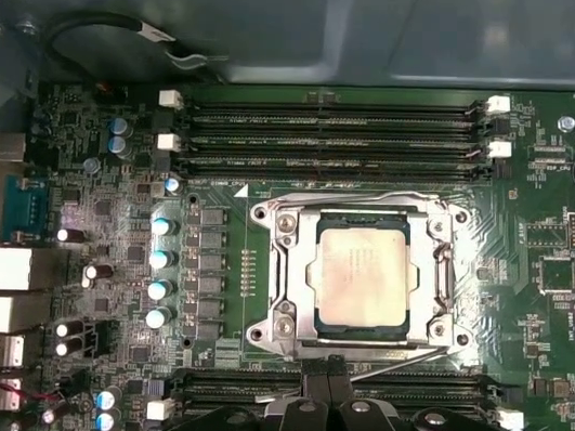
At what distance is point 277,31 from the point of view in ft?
0.547

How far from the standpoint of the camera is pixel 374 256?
0.191m

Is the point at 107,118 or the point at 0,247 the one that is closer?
the point at 0,247

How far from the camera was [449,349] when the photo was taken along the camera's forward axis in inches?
7.59

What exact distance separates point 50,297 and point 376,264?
0.150m

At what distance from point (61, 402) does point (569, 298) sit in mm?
235

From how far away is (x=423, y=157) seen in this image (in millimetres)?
199

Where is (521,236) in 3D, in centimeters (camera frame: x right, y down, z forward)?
(11.0, 1.0, 19.8)

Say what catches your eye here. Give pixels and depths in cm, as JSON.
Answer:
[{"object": "motherboard", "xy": [561, 271], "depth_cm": 19.6}, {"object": "cpu cover", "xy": [357, 275], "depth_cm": 19.0}, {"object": "capacitors", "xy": [161, 259], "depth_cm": 19.3}]

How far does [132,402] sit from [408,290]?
134mm

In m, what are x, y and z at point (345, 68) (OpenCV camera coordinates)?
(0.026, -0.066, 0.193)

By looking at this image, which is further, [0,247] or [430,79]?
[430,79]

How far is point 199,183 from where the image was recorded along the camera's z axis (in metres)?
0.204

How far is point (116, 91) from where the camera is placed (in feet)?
0.688

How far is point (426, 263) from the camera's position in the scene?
0.627ft

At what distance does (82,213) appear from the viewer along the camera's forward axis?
8.06 inches

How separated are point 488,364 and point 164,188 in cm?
17.0
